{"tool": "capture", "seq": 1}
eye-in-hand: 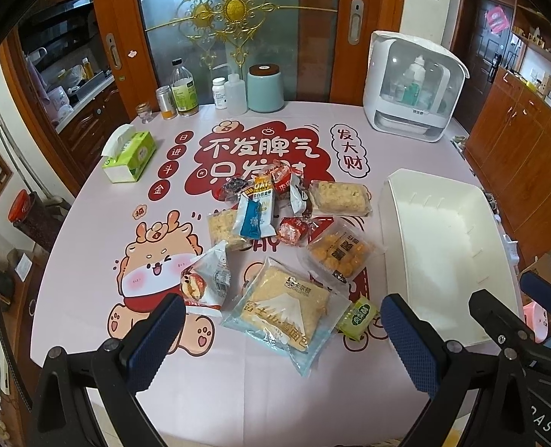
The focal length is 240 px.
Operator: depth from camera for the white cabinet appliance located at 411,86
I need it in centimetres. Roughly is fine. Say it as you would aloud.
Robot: Forty-seven centimetres
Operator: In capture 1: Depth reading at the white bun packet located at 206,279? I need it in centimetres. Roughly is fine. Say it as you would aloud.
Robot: Thirty centimetres
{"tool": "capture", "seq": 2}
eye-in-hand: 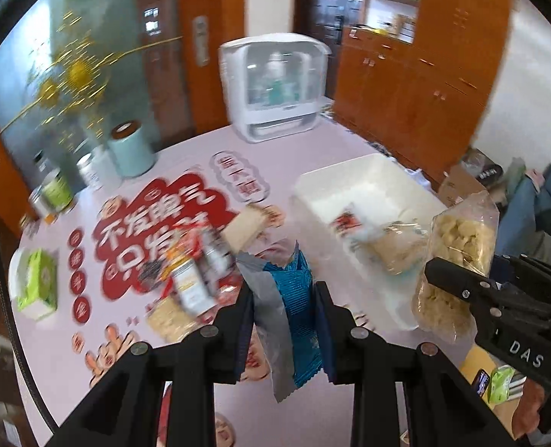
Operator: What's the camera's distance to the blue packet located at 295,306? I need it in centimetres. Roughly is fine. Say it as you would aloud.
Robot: Eleven centimetres
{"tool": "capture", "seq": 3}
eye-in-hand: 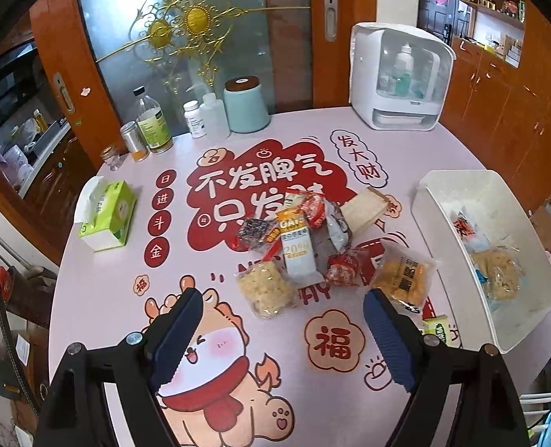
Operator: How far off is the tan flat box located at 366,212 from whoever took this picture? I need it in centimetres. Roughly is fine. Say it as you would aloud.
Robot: Thirty-eight centimetres
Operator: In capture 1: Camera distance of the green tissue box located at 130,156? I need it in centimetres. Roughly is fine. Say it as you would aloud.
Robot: Forty-seven centimetres
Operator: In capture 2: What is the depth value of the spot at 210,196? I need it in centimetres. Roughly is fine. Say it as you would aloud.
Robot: Fifty-one centimetres
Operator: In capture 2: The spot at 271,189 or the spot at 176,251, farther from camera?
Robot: The spot at 271,189
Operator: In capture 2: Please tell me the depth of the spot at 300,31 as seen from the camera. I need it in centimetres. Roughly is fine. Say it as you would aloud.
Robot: Two hundred thirty-eight centimetres
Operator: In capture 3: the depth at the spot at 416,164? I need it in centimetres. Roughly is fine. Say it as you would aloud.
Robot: Forty-seven centimetres
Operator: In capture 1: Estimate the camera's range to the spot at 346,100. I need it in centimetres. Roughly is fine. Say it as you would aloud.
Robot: Seventy centimetres
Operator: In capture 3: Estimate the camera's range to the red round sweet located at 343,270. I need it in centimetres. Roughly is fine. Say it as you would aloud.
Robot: Thirty-one centimetres
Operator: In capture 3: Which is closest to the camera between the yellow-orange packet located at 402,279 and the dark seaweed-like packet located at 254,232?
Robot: The yellow-orange packet
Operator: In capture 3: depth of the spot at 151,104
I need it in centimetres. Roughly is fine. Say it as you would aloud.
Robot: Forty-nine centimetres
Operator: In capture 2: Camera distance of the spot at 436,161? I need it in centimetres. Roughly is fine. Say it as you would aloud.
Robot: One hundred fifty centimetres
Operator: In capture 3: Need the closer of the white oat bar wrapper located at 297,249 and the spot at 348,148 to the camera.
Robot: The white oat bar wrapper located at 297,249
